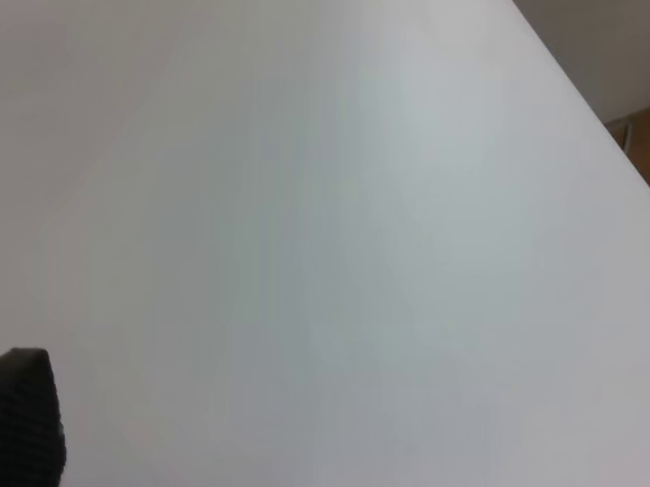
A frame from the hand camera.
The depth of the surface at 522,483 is 330 mm.
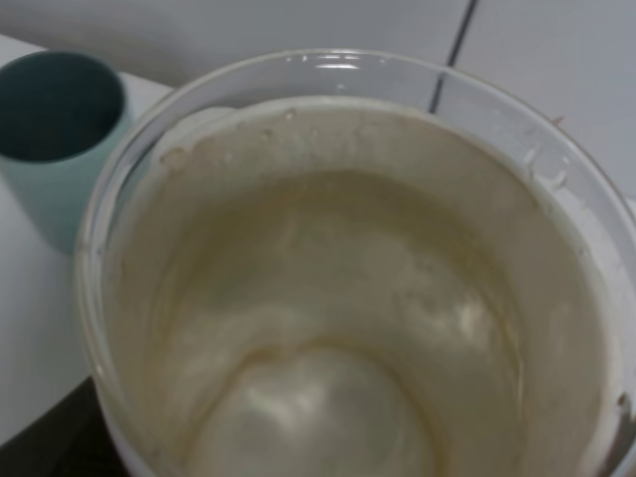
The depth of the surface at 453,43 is 428 mm.
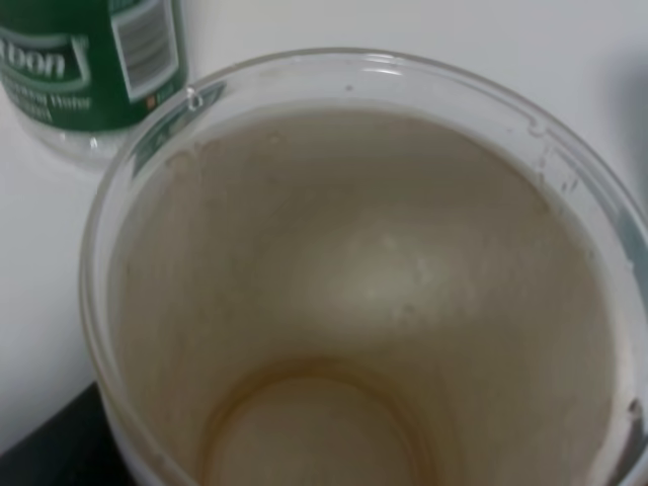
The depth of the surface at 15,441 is 180 mm.
